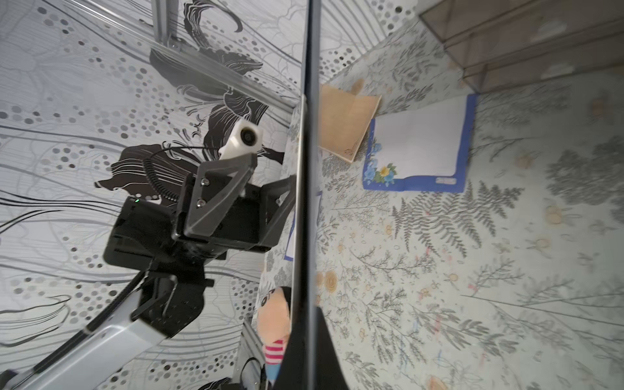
**Need depth of pixel (422, 305) from the camera.**
Looks like 286 millimetres.

**Depth estimate for pixel (426, 291), please.**
About 286 millimetres.

**Going by depth from the camera, is pixel (327, 221) the nearer one relative to pixel (127, 326)? Yes or no?**
No

